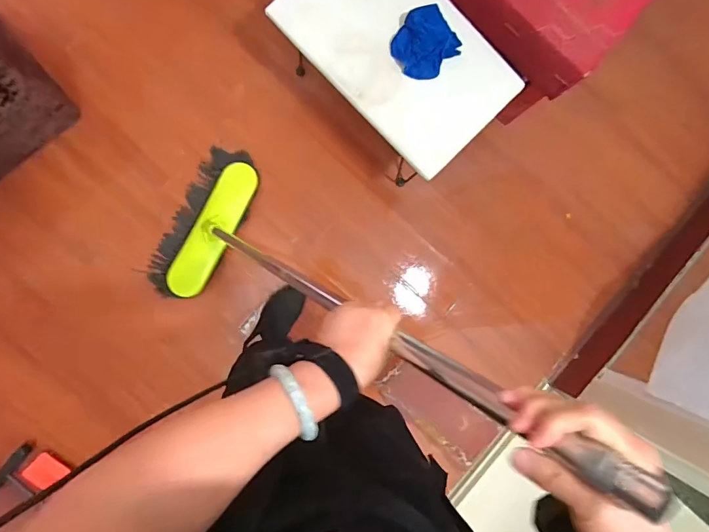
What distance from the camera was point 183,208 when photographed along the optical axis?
3.815 feet

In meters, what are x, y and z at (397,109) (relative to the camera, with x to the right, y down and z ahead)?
(0.090, -0.327, 0.885)

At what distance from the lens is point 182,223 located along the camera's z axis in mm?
1166

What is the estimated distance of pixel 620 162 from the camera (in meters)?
1.293

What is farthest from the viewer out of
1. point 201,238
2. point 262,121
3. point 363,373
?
point 262,121

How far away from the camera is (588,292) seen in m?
1.281

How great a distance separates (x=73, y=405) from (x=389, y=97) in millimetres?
1198

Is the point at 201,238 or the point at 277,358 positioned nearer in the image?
the point at 277,358

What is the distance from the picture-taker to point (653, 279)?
117.4 centimetres

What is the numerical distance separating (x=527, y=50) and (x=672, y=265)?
71.7cm

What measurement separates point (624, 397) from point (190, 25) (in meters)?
1.568

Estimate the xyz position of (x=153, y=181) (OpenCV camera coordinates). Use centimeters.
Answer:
(-55.9, -23.5, 120.1)

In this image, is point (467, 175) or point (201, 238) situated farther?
point (467, 175)

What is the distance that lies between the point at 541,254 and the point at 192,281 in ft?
3.347

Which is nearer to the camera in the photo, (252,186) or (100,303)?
(252,186)

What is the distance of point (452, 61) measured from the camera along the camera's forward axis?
878 millimetres

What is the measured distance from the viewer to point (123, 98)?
1.266 m

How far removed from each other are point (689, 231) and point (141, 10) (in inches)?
67.10

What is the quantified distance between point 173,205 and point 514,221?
3.286ft

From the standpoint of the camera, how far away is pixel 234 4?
129.0 centimetres

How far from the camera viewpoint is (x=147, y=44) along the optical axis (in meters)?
1.285

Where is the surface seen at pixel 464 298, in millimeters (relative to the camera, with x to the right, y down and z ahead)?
(325, 95, 1246)

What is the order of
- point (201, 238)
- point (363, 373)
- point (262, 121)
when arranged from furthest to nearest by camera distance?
point (262, 121) → point (201, 238) → point (363, 373)
